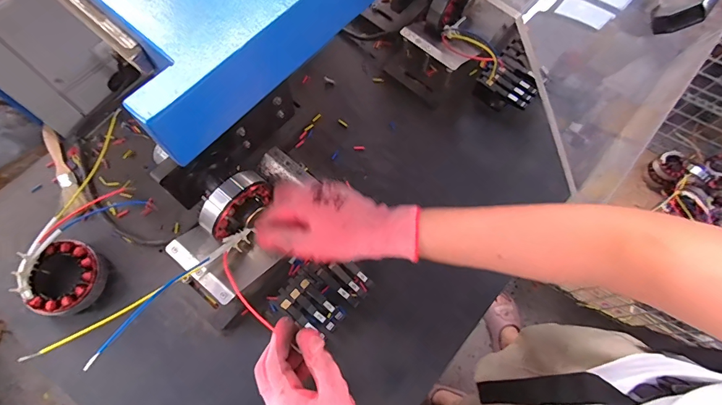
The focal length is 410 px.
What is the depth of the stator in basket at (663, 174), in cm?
128.0
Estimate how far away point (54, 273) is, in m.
0.47
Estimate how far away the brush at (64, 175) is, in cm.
55.6
